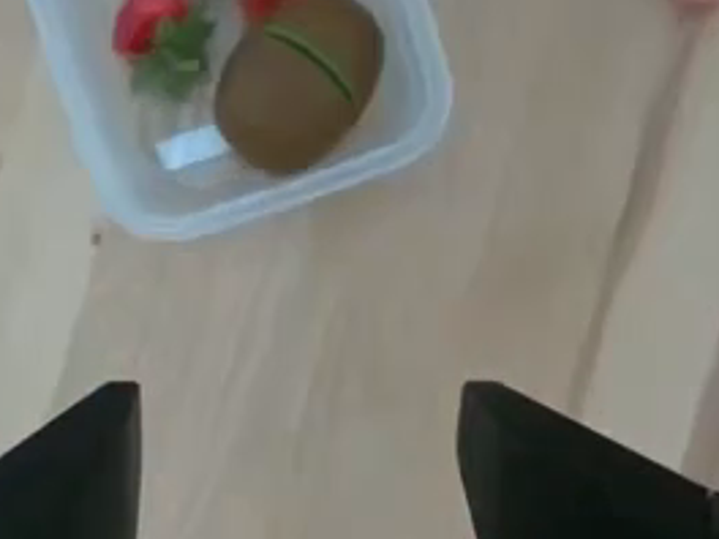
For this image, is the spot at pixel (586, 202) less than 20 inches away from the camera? yes
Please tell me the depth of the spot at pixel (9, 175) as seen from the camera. approximately 12.9 inches
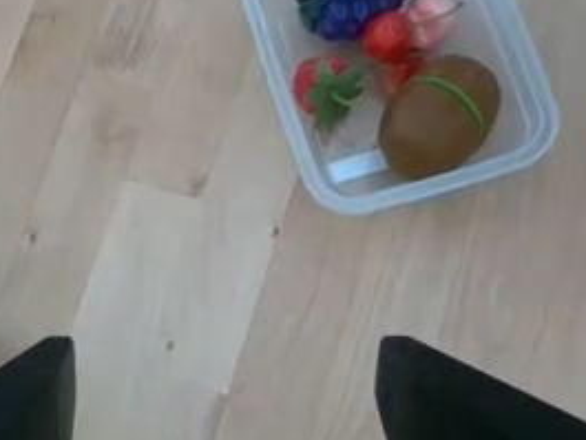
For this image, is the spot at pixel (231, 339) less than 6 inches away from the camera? no
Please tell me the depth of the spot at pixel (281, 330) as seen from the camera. approximately 15.1 inches
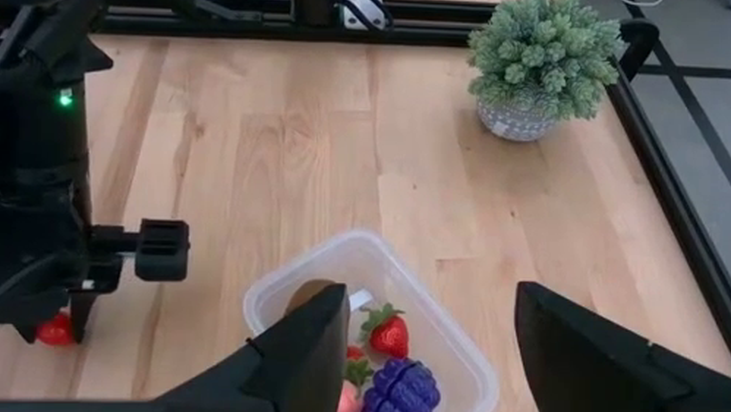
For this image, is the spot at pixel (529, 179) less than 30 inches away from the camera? yes
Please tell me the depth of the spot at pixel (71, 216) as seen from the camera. approximately 11.3 inches
